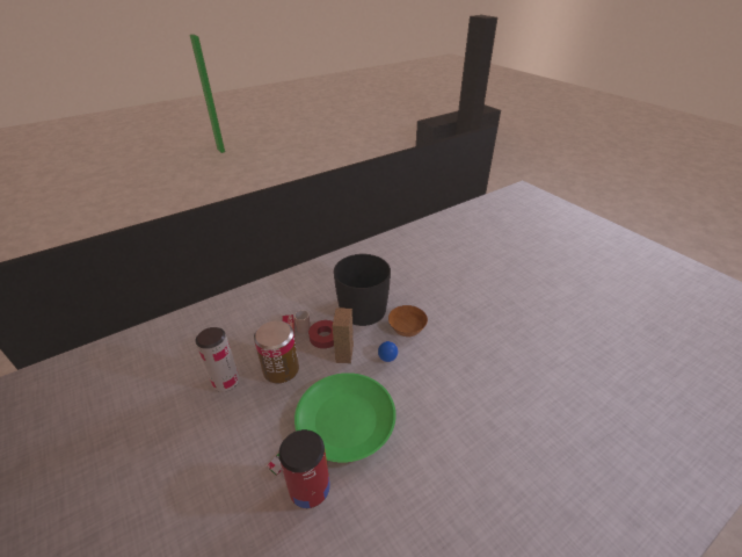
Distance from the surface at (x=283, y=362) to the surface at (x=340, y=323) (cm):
13.1
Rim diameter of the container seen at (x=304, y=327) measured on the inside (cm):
3.0
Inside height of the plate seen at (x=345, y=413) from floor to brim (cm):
1.9
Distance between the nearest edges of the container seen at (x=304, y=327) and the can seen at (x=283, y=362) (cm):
6.8
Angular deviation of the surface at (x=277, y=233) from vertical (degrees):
0
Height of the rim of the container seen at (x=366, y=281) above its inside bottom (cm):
11.4
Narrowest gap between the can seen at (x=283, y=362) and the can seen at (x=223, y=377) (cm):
4.6
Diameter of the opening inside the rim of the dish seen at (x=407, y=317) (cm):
8.7
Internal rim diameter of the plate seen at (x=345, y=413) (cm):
17.5
